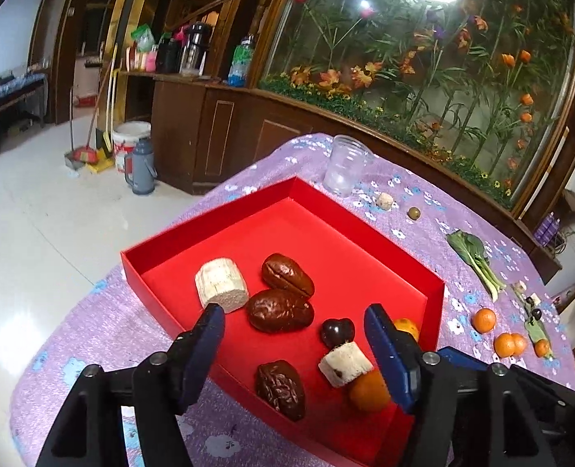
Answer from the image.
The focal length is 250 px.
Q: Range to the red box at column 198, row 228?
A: It's roughly 21.2 cm from the lens.
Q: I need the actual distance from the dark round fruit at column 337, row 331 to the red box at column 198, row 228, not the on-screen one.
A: Roughly 14.5 cm.
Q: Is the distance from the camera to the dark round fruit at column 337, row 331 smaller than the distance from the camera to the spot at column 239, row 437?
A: no
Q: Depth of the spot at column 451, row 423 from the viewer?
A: Roughly 4.0 cm.
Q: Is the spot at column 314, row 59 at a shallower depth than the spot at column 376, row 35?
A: no
